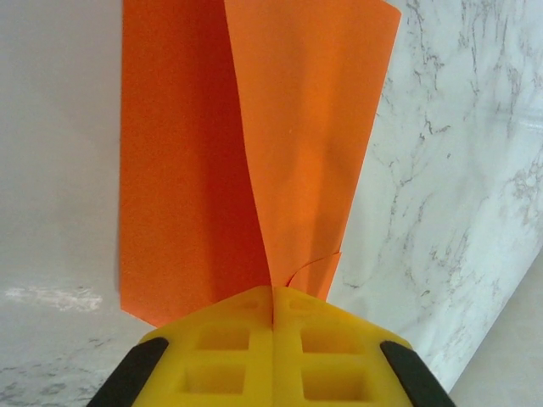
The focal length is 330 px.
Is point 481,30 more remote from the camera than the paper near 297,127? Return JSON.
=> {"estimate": true}
